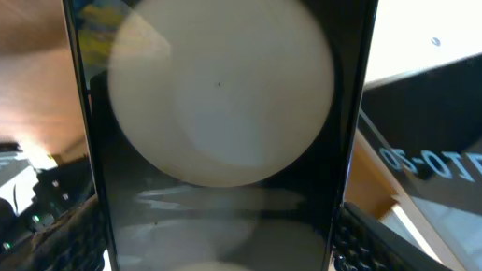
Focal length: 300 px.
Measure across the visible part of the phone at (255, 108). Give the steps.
Physical span ≈ 7.3 cm
Opposite edges: (82, 108), (358, 108)
Span in pixels = 358 - 82 = 276 px
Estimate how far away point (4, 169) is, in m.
0.62
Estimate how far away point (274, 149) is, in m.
0.08
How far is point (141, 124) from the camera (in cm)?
8.0
